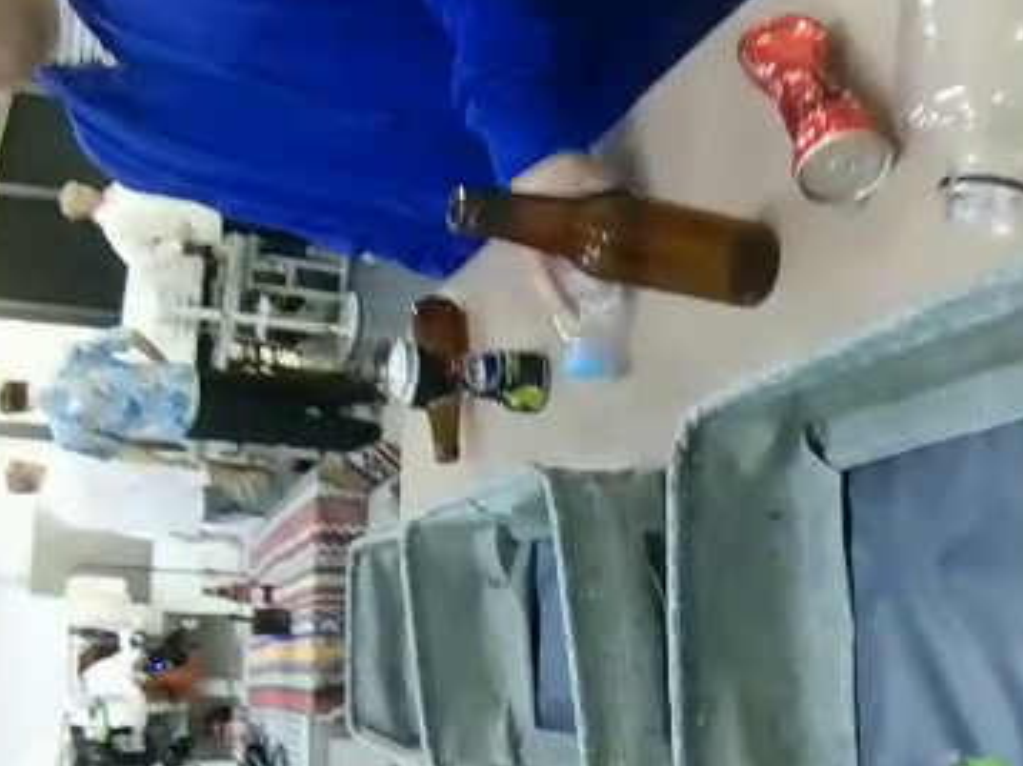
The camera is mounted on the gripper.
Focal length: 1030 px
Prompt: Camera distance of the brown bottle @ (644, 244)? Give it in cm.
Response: I'd estimate 55.6 centimeters.

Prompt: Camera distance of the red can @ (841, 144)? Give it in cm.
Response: I'd estimate 49.4 centimeters.

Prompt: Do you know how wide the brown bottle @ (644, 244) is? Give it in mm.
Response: That'd be about 48 millimeters.

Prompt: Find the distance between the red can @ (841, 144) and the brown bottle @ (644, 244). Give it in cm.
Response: Around 12.4 centimeters, point to point.

